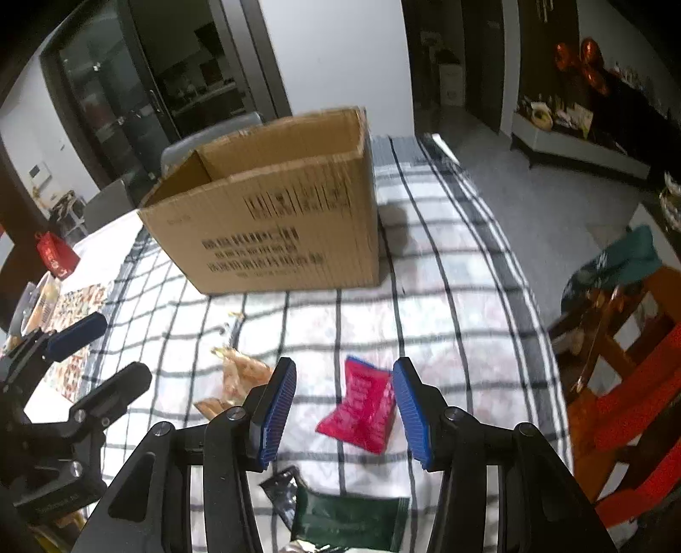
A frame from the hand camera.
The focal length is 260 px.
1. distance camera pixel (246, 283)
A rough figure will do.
~286 mm
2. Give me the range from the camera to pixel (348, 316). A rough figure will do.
~269 mm
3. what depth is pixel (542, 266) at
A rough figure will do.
~1077 mm
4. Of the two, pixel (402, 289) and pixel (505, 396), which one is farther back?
pixel (402, 289)
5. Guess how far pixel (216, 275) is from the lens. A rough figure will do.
~278 mm
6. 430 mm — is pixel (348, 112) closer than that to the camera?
yes
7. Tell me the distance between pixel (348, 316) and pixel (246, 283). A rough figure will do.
~123 mm
